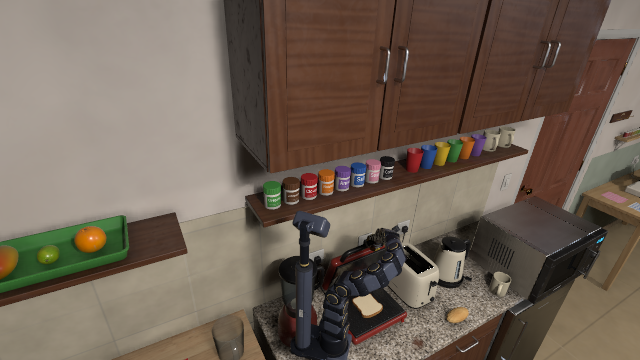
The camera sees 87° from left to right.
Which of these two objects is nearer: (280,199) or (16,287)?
(16,287)

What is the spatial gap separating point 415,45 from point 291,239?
0.934m

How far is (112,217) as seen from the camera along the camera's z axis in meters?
1.075

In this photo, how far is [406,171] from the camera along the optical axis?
1.529 m

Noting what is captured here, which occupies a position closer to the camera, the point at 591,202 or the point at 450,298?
the point at 450,298

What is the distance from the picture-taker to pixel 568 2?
125.0cm

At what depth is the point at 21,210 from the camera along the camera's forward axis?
95.8cm

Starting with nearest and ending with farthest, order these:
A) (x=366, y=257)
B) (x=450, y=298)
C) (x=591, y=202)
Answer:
(x=366, y=257), (x=450, y=298), (x=591, y=202)

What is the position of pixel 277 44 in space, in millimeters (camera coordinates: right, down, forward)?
(-100, -317, 792)

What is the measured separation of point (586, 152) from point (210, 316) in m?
2.996

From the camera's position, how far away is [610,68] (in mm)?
2315

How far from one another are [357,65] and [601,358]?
2.866m

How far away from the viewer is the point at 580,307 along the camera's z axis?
2794 millimetres

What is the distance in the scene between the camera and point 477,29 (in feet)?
3.558

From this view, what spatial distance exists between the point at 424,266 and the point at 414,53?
1.033 meters

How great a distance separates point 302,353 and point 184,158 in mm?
776

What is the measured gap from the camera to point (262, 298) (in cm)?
158.1

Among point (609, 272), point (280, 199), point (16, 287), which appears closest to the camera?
point (16, 287)

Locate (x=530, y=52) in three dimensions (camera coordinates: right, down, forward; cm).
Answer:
(78.7, -47.6, 126.3)

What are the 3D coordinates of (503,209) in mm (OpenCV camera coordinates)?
(1007, 162, 1856)

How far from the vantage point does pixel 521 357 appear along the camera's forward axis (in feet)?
6.723

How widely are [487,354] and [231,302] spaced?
4.708 feet

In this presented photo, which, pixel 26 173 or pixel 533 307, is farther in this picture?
pixel 533 307
